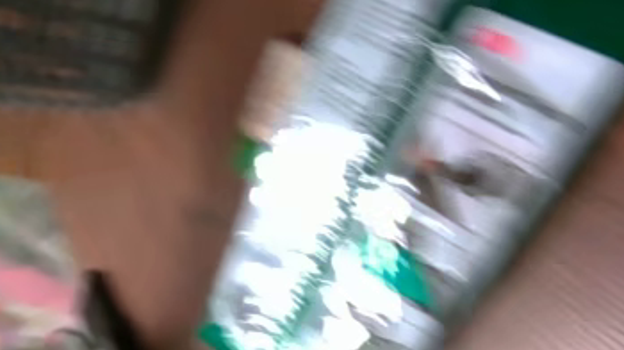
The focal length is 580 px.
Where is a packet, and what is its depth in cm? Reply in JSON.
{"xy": [496, 27], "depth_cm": 24.1}
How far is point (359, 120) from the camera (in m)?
0.280
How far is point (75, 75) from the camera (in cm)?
54.7
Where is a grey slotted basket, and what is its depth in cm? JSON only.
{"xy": [20, 16], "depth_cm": 48.9}
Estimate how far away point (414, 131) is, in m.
0.264
